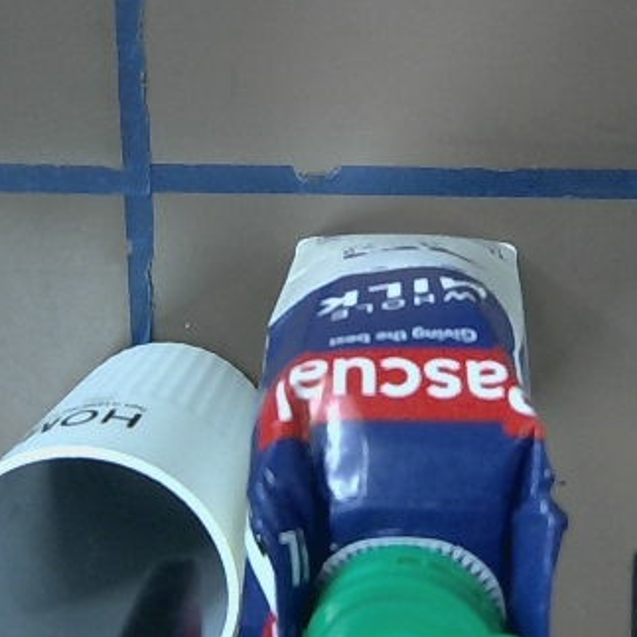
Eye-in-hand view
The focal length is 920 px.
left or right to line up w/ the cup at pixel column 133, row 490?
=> Left
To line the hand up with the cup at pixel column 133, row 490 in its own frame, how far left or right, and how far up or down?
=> 9.1 centimeters left, then 4.6 centimeters down
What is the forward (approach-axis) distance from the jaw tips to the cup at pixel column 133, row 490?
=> 17.5 centimeters
